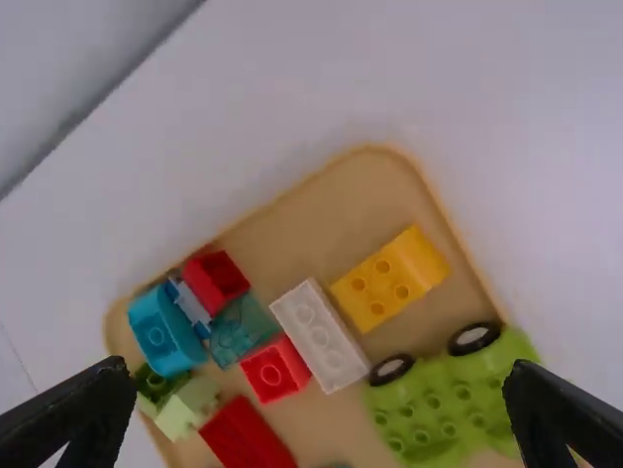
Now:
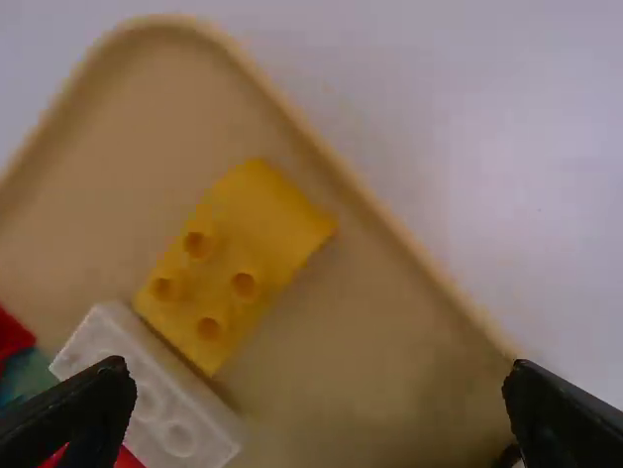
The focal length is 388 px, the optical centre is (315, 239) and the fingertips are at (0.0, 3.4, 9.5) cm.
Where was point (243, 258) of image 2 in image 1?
[405, 279]
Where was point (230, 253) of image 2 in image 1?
[399, 275]
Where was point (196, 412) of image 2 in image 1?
[348, 349]
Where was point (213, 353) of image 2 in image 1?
[374, 320]
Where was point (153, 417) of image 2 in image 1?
[321, 346]
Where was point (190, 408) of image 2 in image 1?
[345, 346]
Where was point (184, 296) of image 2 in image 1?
[368, 290]
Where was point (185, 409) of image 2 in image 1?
[341, 346]
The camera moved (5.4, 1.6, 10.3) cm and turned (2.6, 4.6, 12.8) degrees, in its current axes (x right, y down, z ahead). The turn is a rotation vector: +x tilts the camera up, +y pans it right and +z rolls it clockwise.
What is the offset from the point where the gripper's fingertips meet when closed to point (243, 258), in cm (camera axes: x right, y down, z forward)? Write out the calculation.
Same point in image 1: (405, 279)
Lens distortion: small
Without the rotation = (405, 279) rotated by (-2.6, -4.6, -12.8) degrees = (382, 279)
Disparity in x = 382 - 243 = 139 px
Pixels from centre = 382 - 315 = 67 px
Depth = (focal length · move right - pixels from centre · move ahead) / disparity = (388 · 5.4 - 67 · 10.3) / 139 = (2095.2 - 690.1) / 139 = 1405.1 / 139 = 10.1 cm
Right of the camera = (x - centre x) · depth / focal length = (243 - 315) · 10.1 / 388 = -1.9 cm
Down from the camera = (y - centre y) · depth / focal length = (258 - 239) · 10.1 / 388 = 0.5 cm
From the fingertips = (right, down, depth) - fingertips = (-1.9, 0.5, 10.1) - (0.0, 3.4, 9.5) = (-1.9, -2.9, 0.6) cm
If I closed now, would that point be between the fingertips? no
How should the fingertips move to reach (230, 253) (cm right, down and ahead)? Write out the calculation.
Same point in image 1: (399, 275)
Lens distortion: small
Without the rotation = (399, 275) rotated by (-2.6, -4.6, -12.8) degrees = (375, 276)
Disparity in x = 375 - 230 = 145 px
Pixels from centre = 375 - 315 = 60 px
Depth = (focal length · move right - pixels from centre · move ahead) / disparity = (388 · 5.4 - 60 · 10.3) / 145 = (2095.2 - 618) / 145 = 1477.2 / 145 = 10.2 cm
Right of the camera = (x - centre x) · depth / focal length = (230 - 315) · 10.2 / 388 = -2.2 cm
Down from the camera = (y - centre y) · depth / focal length = (253 - 239) · 10.2 / 388 = 0.4 cm
From the fingertips = (right, down, depth) - fingertips = (-2.2, 0.4, 10.2) - (0.0, 3.4, 9.5) = (-2.2, -3.0, 0.7) cm
If I closed now, would that point be between the fingertips? no
